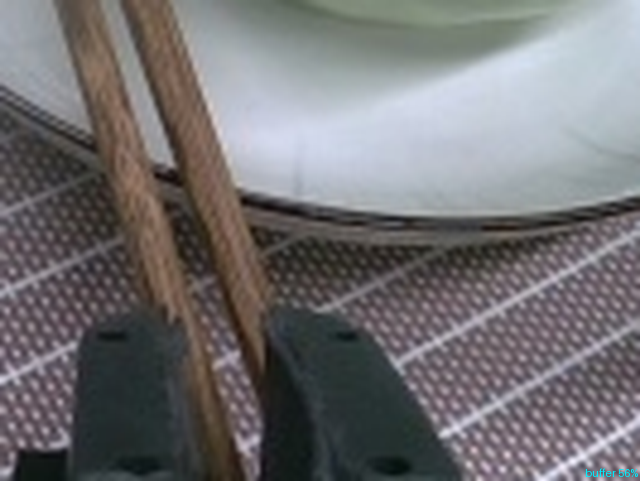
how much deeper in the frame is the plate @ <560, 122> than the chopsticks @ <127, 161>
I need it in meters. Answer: 0.067m
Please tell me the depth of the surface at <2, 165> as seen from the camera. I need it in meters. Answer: 0.164m
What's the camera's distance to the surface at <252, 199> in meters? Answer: 0.119m
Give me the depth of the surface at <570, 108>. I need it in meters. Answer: 0.184m
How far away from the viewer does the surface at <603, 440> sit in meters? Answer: 0.164m
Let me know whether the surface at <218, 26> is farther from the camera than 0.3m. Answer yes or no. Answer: no
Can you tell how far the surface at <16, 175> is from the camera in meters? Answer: 0.163m
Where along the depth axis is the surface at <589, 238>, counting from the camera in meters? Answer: 0.183m
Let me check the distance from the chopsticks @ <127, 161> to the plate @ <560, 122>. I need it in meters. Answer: 0.089m
